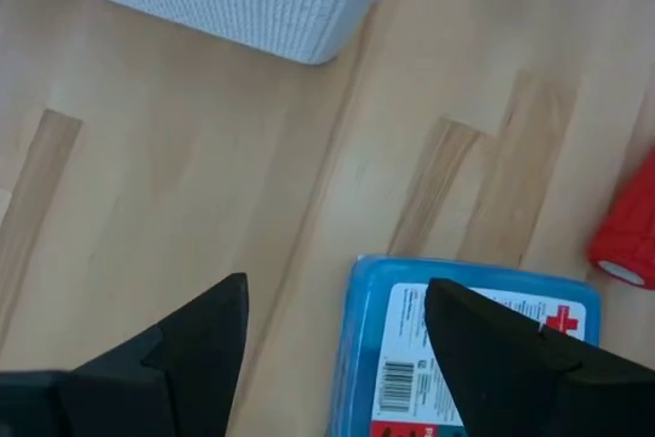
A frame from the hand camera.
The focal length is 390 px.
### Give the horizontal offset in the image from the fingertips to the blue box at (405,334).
For the fingers to line up with the blue box at (405,334), the hand should shift 4.2 cm to the right.

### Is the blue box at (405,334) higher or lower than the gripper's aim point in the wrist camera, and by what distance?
The up/down move of the end effector in its own frame that lines it up with the blue box at (405,334) is 6.6 cm down.

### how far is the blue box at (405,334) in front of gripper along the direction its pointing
Looking down the gripper's axis, the fingertips are behind the blue box at (405,334) by 7.1 cm.

